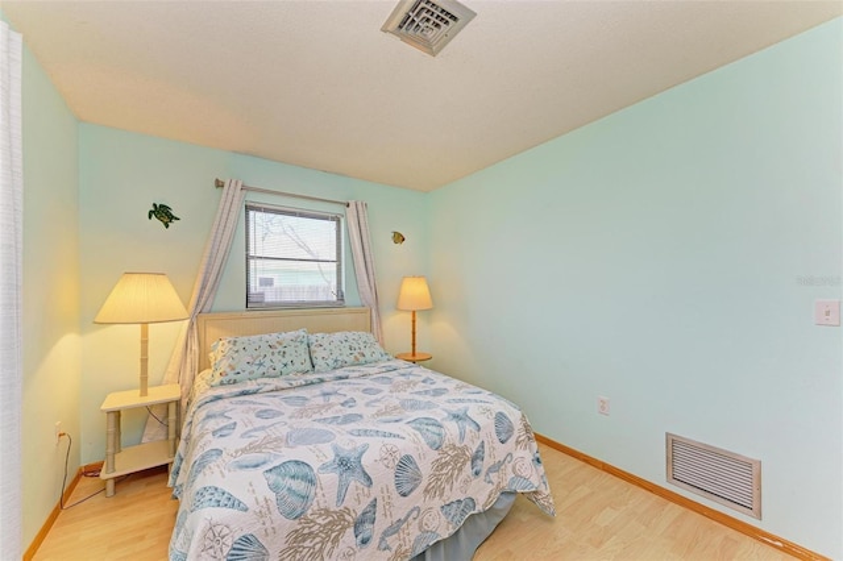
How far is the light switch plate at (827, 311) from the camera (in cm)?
151.9
